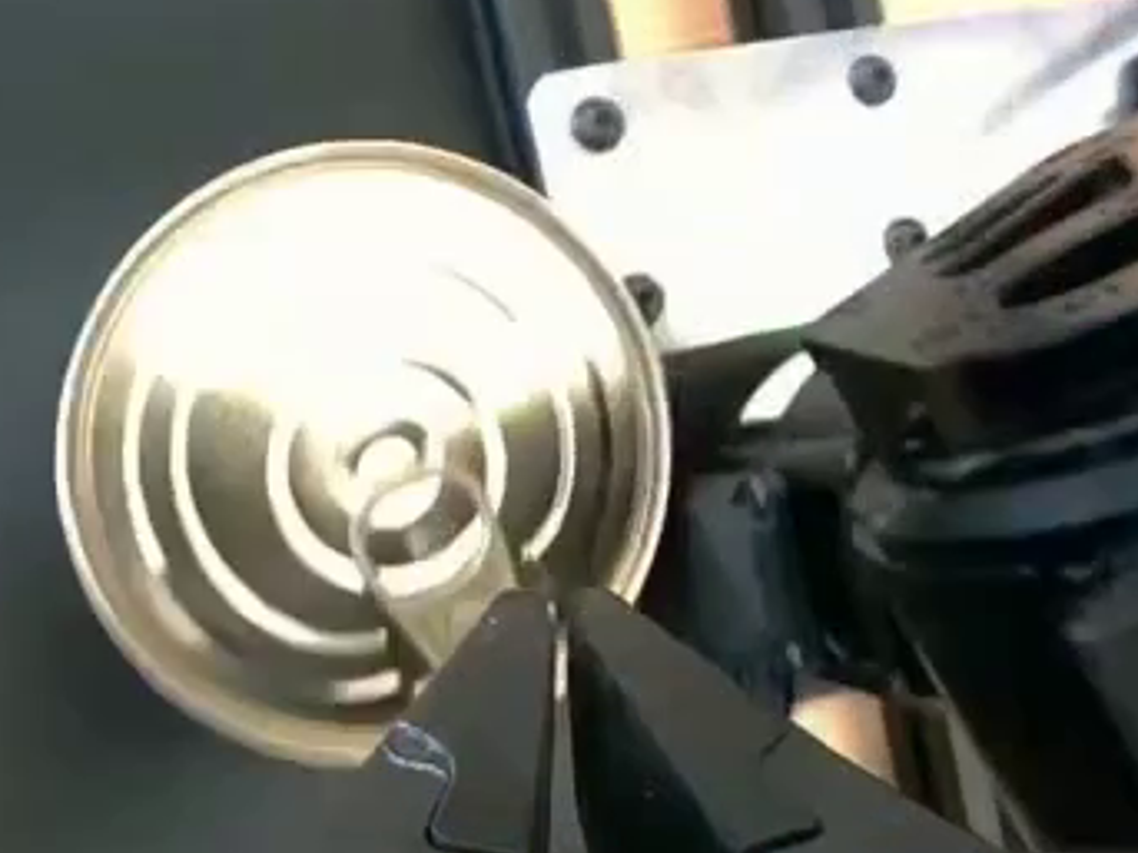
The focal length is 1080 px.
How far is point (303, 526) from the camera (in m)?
0.142
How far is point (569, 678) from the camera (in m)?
0.096
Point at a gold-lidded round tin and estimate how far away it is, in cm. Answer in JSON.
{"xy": [359, 330], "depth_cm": 14.3}
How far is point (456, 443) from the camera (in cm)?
14.3
